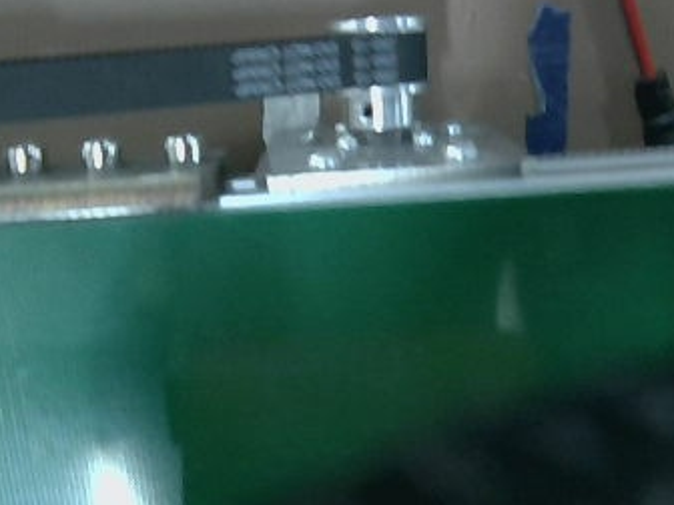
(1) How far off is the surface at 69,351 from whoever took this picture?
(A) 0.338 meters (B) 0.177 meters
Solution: (B)
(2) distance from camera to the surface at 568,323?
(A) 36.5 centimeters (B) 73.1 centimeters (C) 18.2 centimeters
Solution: (C)
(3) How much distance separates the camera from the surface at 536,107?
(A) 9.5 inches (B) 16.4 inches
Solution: (A)
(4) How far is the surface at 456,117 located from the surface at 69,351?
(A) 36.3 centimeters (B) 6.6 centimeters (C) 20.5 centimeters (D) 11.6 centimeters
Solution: (D)
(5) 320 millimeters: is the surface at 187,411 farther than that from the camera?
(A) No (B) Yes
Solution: (A)
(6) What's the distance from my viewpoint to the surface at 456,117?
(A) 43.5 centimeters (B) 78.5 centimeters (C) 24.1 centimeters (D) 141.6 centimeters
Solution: (C)
